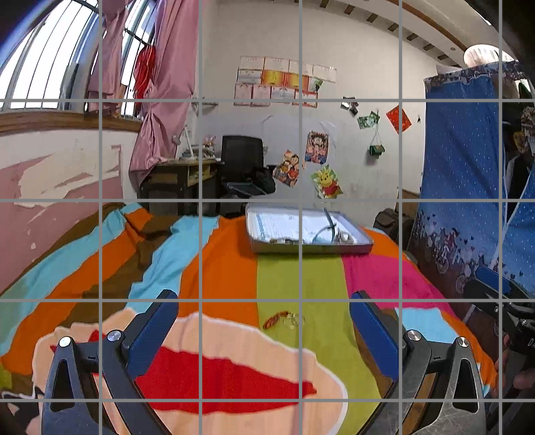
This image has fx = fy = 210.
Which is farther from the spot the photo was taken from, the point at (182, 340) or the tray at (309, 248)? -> The more distant is the tray at (309, 248).
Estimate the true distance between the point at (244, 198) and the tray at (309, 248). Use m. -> My estimate is 1.54 m.
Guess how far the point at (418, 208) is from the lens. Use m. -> The point at (418, 208) sits about 1.14 m away.
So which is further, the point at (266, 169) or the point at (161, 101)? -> The point at (266, 169) is farther.
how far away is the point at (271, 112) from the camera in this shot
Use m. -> It's 2.00 m away.
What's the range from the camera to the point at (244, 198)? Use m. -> It's 1.95 m away.
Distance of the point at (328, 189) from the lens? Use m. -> Roughly 2.29 m from the viewpoint.
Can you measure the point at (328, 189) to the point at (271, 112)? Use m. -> That's roughly 1.11 m.
